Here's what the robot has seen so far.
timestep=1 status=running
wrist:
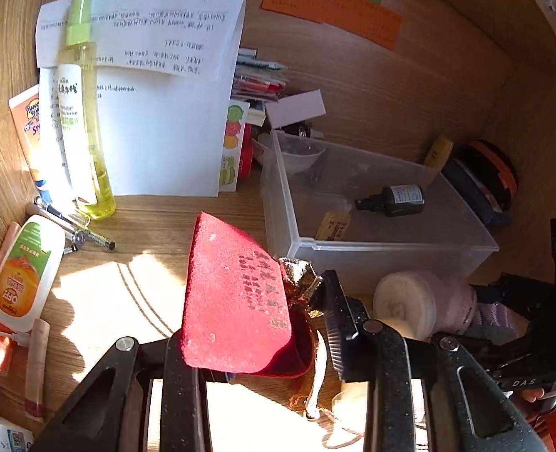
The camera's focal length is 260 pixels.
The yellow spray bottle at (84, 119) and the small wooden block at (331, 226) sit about 24.7cm from each other.
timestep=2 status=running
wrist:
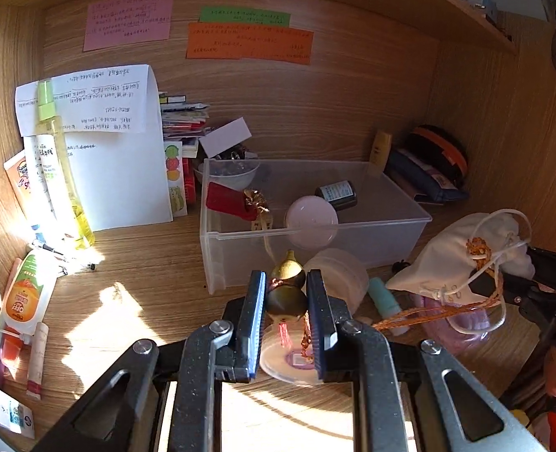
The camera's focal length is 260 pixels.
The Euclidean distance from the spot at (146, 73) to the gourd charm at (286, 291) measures 22.0cm.
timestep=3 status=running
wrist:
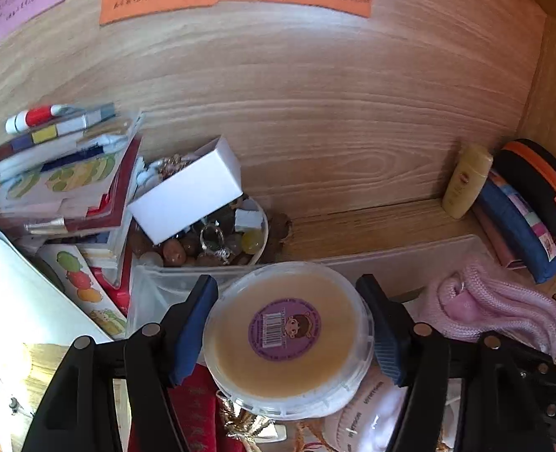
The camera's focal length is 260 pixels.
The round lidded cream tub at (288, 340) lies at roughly 9.1cm from the camera.
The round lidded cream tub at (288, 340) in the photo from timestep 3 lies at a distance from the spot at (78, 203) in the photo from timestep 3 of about 11.0cm.
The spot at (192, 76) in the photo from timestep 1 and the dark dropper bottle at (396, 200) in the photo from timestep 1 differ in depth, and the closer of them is the spot at (192, 76) in the photo from timestep 1.
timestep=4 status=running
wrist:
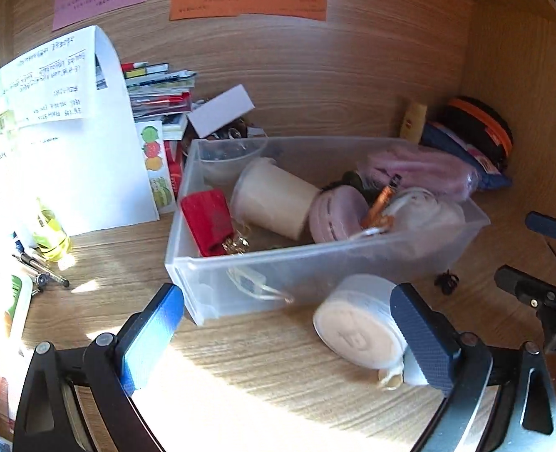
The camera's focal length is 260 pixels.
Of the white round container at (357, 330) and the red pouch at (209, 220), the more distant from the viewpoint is the red pouch.
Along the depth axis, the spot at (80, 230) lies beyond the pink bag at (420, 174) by 4.3cm.
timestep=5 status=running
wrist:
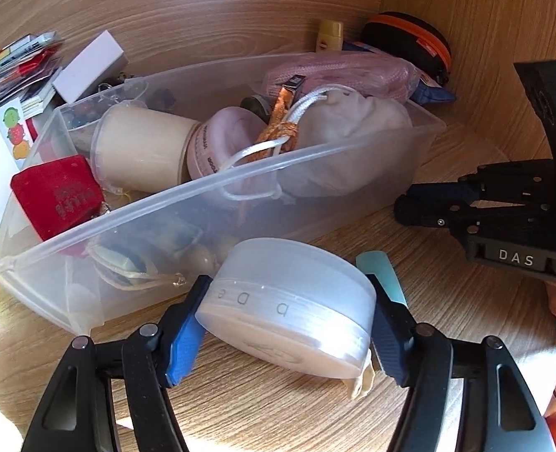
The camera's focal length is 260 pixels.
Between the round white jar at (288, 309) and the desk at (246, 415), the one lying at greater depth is the desk.
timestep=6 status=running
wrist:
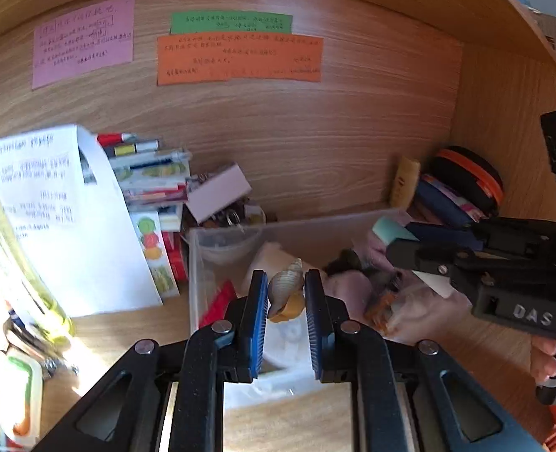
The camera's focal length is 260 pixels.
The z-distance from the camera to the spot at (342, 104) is 33.1cm.
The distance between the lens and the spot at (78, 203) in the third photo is 9.1cm.
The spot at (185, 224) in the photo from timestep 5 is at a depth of 9.2cm.
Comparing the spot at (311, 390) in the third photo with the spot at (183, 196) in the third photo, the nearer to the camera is the spot at (311, 390) in the third photo.
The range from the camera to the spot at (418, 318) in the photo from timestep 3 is 14.8cm.
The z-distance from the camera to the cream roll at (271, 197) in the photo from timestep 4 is 21.3cm.
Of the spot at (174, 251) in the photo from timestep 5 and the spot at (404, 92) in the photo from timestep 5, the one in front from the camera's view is the spot at (174, 251) in the photo from timestep 5.
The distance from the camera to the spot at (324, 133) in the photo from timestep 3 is 22.0cm.
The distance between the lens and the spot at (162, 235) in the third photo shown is 15.9cm.
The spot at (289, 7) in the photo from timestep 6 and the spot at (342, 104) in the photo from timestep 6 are 16.0cm apart.
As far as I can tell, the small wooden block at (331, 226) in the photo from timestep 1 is 24.3cm from the camera.
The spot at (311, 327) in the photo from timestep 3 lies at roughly 9.2cm from the camera.
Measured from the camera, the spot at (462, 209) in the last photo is 33.2cm away.
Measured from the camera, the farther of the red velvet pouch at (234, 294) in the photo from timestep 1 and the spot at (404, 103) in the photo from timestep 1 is the spot at (404, 103) in the photo from timestep 1.
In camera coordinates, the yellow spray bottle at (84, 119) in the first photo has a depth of 15.3cm.
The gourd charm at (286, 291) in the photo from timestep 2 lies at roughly 11.1cm from the camera.
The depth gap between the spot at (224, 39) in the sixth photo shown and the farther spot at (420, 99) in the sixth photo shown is 12.7cm.
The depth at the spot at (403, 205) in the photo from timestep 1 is 29.5cm.
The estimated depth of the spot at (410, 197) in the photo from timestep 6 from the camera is 40.5cm.
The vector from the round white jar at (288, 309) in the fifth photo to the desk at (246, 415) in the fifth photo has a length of 7.6cm.
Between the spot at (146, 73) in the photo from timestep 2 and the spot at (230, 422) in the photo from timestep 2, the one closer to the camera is the spot at (230, 422) in the photo from timestep 2.
